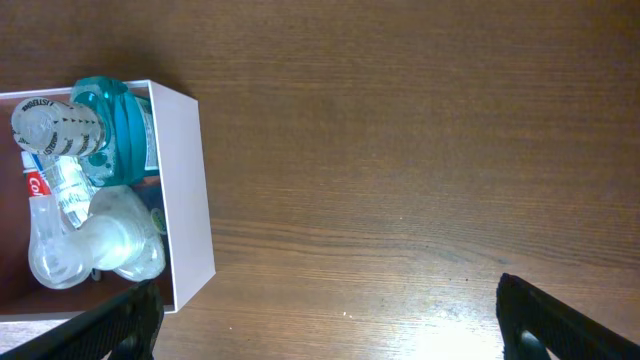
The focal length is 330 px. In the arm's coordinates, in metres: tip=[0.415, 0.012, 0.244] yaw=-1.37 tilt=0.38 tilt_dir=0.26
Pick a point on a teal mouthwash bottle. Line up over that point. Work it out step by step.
Teal mouthwash bottle: at (96, 129)
Going straight down, the gripper lands at: (324, 200)
Error right in the picture ≈ -0.140 m
Error up in the picture ≈ 0.060 m
Picture right, in the arm's axes = (cos(yaw), sin(yaw)) = (cos(-1.37), sin(-1.37)) = (0.199, -0.980)
Picture up, in the arm's axes = (-sin(yaw), cos(yaw)) = (0.980, 0.199)
Move = error right · picture right + error up · picture up = -0.140 · (0.199, -0.980) + 0.060 · (0.980, 0.199) = (0.031, 0.149) m
Goal = tip + move = (0.415, 0.012) + (0.031, 0.149) = (0.446, 0.161) m
Distance to move = √(0.031² + 0.149²) = 0.152 m
Lined up before the move (within 0.02 m)? 0.152 ≥ 0.02, so no
